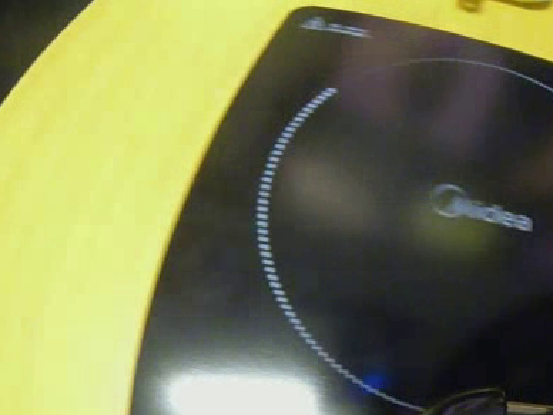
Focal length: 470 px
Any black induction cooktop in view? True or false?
True

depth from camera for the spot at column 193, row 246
Around 20.1 centimetres

